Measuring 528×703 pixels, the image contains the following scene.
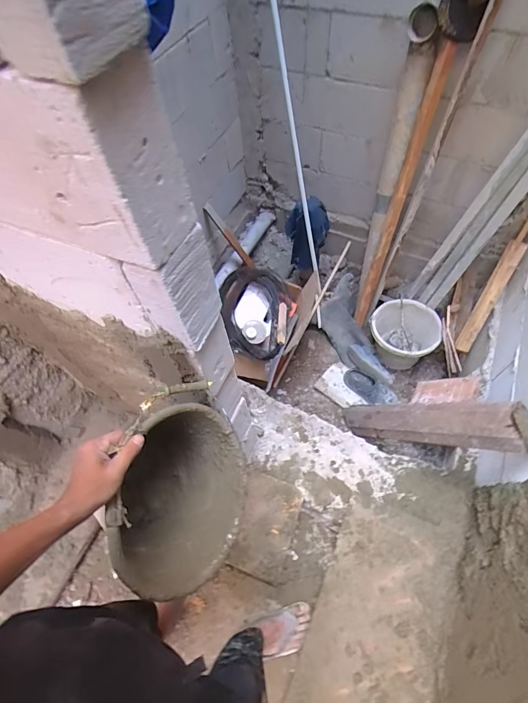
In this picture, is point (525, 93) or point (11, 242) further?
point (525, 93)

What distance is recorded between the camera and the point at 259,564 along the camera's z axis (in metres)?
1.16

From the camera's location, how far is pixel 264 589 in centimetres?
117.0

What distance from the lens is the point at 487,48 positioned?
1.11 metres

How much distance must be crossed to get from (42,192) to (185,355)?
31.1cm

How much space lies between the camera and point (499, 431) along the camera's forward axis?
91.7 cm

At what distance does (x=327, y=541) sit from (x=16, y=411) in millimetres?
1082

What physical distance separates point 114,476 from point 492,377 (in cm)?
132.1

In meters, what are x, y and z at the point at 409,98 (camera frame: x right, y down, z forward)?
(0.458, -0.795, 1.155)

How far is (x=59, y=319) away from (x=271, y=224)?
4.777 feet

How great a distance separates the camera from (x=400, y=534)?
3.691 feet

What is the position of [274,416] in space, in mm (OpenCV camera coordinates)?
(39, 246, 1382)

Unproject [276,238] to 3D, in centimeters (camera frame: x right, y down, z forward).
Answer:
(6.8, -62.1, 202.2)

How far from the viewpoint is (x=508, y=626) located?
75.0cm

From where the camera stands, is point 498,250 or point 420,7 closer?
point 420,7

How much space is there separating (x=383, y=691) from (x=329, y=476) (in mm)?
555

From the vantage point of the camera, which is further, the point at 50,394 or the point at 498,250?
the point at 498,250

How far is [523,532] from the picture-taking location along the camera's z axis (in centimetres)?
80.5

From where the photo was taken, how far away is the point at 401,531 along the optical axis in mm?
1130

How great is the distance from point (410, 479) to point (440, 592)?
327 millimetres

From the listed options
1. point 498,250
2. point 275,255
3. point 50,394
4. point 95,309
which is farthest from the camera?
point 275,255

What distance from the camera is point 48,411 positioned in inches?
49.29

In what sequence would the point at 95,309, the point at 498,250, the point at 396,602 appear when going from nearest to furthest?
the point at 95,309 → the point at 396,602 → the point at 498,250
